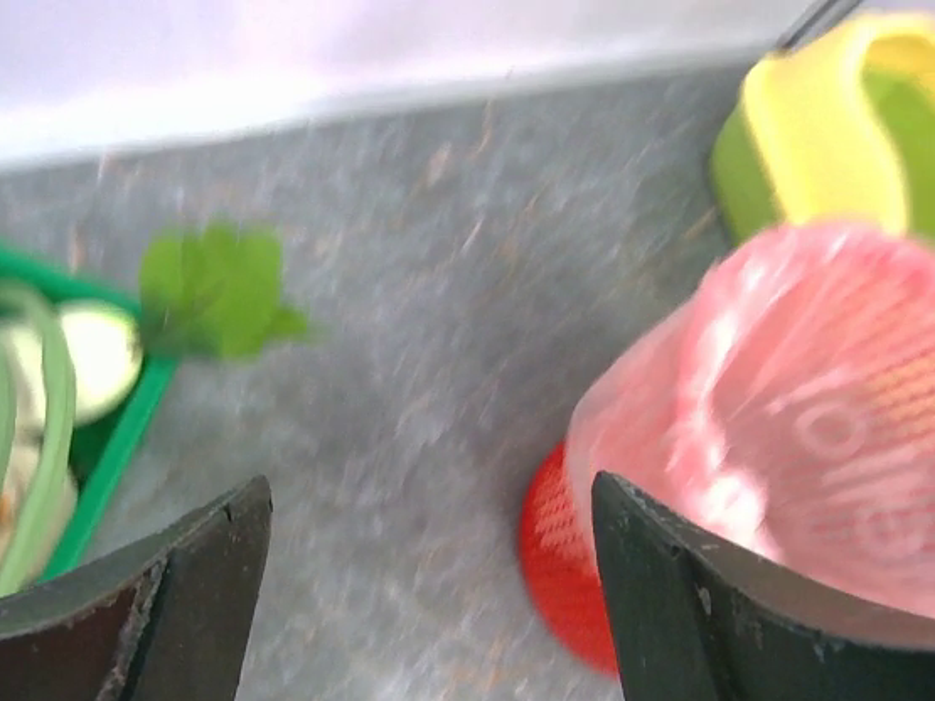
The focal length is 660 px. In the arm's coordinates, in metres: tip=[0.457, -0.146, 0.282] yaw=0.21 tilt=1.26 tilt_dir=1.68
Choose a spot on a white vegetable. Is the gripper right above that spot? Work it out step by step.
White vegetable: at (100, 329)
Going straight down, the gripper lands at: (296, 600)
Gap right in the image: about -0.112 m
Gap up in the image: about 0.117 m
Image right, in the arm's axes = (cos(yaw), sin(yaw)) = (cos(0.21), sin(0.21)) = (0.978, 0.208)
Image up, in the arm's axes = (-sin(yaw), cos(yaw)) = (-0.208, 0.978)
Move = gap right * image right + gap up * image up = -0.112 * (0.978, 0.208) + 0.117 * (-0.208, 0.978) = (-0.134, 0.091) m
Target = tip + move = (0.457, -0.146) + (-0.134, 0.091) = (0.323, -0.055) m
Distance to move = sqrt((-0.134)^2 + 0.091^2) = 0.162 m
Lined up (within 0.02 m)? 0.162 >= 0.02, so no
